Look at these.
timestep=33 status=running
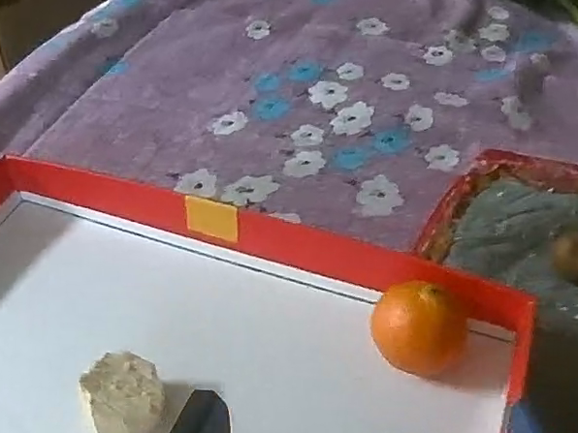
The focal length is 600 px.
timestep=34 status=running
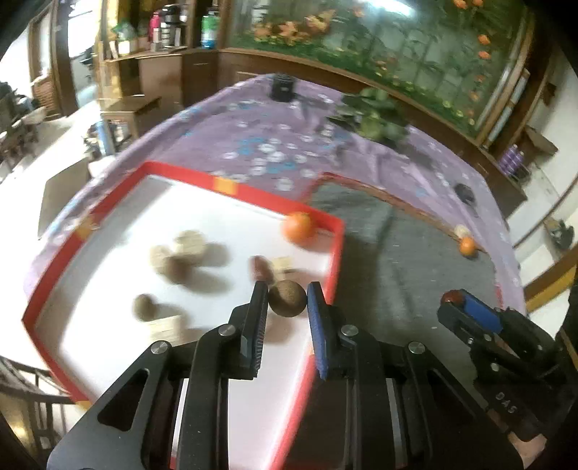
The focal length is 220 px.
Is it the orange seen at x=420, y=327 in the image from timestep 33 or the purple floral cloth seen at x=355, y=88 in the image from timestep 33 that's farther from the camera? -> the purple floral cloth
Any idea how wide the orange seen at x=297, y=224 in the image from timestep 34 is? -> 3.6 centimeters
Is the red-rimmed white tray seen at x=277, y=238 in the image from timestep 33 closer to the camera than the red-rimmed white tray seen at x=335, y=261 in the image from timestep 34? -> no
